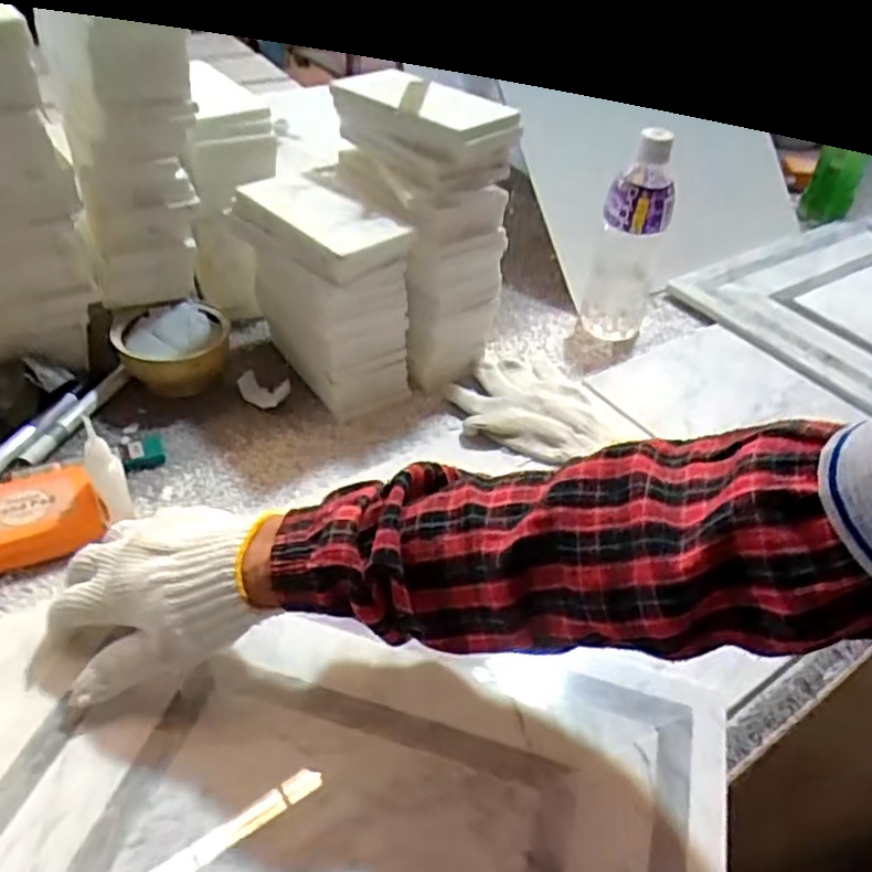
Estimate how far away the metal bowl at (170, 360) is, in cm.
69.5
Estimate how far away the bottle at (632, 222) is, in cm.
73.2
